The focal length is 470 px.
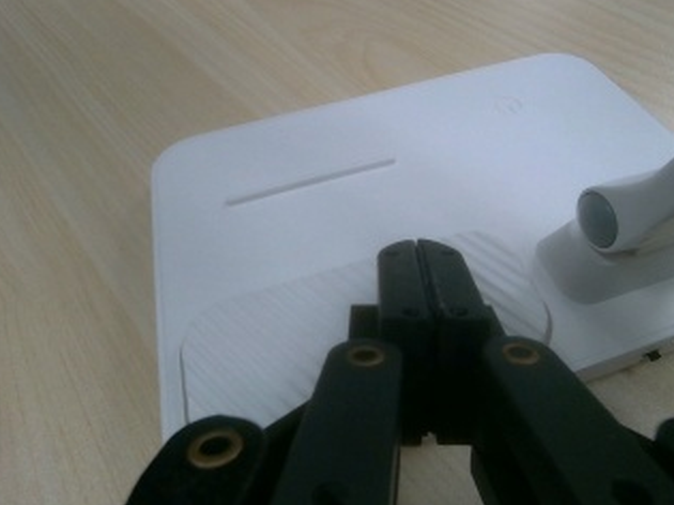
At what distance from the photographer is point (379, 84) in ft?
0.65

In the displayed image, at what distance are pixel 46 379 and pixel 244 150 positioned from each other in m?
0.09

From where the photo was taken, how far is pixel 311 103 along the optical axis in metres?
0.20

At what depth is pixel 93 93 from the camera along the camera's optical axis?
21.2cm

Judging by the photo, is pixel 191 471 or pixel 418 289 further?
pixel 418 289

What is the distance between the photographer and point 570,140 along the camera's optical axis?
0.498 feet

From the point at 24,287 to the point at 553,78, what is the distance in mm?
201

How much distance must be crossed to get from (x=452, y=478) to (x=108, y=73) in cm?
21.9

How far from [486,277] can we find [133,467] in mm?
100

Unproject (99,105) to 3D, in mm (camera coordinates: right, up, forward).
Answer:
(-101, 63, 207)

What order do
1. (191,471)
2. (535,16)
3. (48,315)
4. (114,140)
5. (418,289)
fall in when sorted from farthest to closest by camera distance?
1. (535,16)
2. (114,140)
3. (48,315)
4. (418,289)
5. (191,471)

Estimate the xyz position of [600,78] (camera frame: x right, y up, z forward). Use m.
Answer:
(0.102, 0.068, 0.172)

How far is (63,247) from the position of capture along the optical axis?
16.4 cm

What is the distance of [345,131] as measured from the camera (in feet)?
0.55

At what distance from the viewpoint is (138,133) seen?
0.636 feet

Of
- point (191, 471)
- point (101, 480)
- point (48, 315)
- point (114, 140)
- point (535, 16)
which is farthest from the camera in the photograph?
point (535, 16)

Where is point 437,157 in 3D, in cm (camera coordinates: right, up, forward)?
(3.4, 3.2, 15.3)

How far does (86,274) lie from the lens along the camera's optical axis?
157 millimetres

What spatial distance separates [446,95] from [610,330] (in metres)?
0.10

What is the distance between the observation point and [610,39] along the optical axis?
20.6 cm

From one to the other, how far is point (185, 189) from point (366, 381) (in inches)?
4.50

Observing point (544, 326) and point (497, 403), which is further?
point (544, 326)

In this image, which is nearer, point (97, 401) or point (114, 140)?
point (97, 401)
